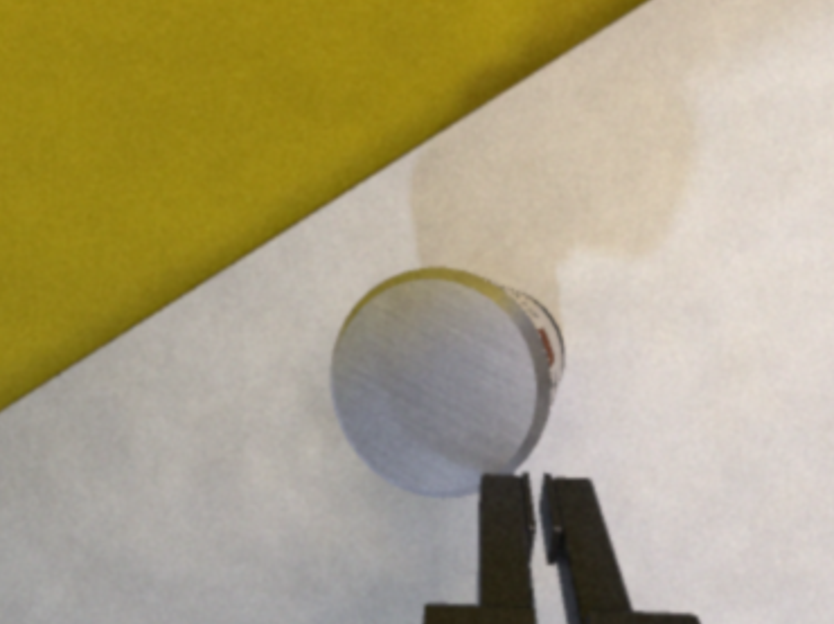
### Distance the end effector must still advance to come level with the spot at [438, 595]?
6.8 centimeters.

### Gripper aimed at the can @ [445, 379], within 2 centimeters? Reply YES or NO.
NO.

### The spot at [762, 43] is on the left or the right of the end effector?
Right.

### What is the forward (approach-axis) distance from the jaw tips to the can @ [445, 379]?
1.7 centimeters.

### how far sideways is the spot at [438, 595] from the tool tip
Left 4.1 centimeters.

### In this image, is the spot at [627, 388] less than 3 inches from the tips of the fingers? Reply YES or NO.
NO.

